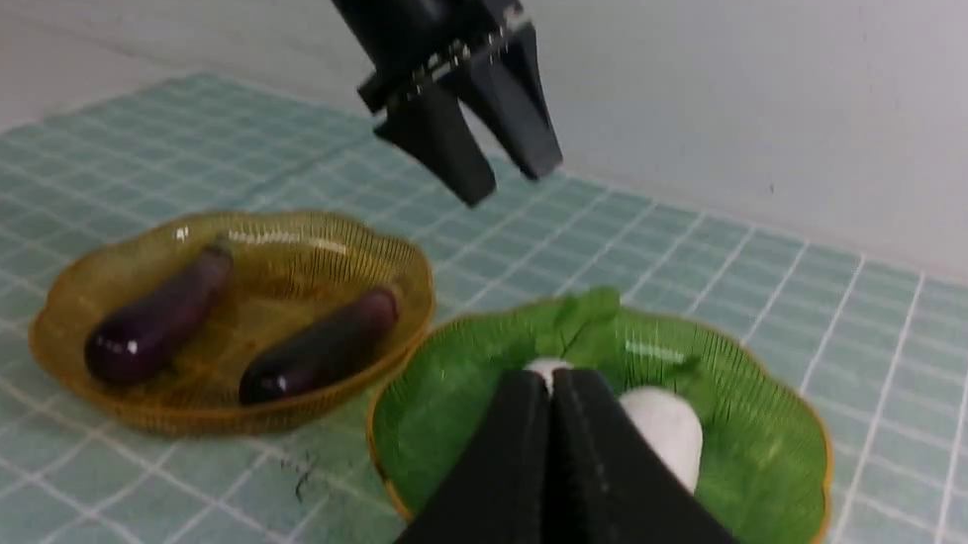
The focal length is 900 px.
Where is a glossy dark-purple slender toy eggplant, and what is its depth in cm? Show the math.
Position in the image: (144, 332)
Endpoints: (148, 294), (185, 344)
Size in pixels = √((185 - 148)² + (344 - 294)²) = 62 px
Real size ≈ 4.1 cm
Depth = focal length × real size / size in pixels = 900 × 4.1 / 62 = 59.5 cm
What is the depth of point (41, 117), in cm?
96.7
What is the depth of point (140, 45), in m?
1.17
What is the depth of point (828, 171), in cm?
78.0
